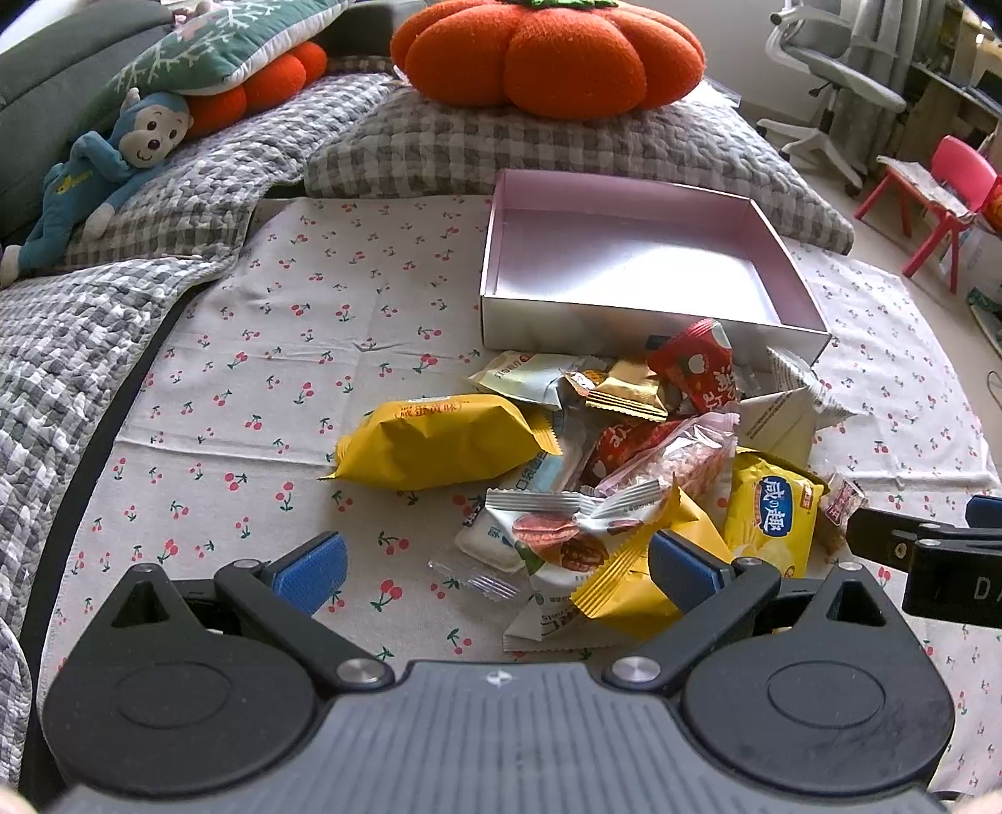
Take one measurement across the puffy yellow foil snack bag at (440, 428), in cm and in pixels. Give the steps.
Actual size ~ 4.5 cm
Edges: (437, 397), (446, 484)
Size in the image = sqrt((446 - 437)**2 + (484 - 397)**2) = 87 px
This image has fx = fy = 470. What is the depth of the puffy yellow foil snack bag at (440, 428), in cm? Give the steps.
Distance = focal length * actual size / size in the image = 470 * 4.5 / 87 = 24.3 cm
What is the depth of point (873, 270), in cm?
40.6
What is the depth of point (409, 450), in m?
0.232
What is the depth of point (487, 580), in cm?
23.3
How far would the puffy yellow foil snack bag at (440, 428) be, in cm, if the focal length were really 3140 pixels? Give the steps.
Distance = focal length * actual size / size in the image = 3140 * 4.5 / 87 = 162.4 cm
